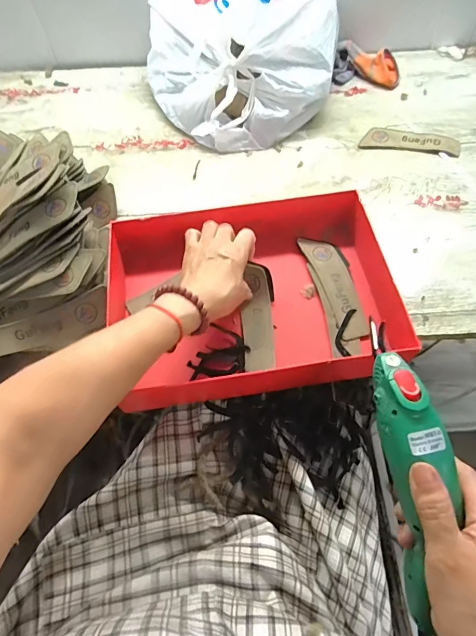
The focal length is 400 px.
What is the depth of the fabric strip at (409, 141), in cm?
64.3
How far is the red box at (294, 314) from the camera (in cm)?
49.1
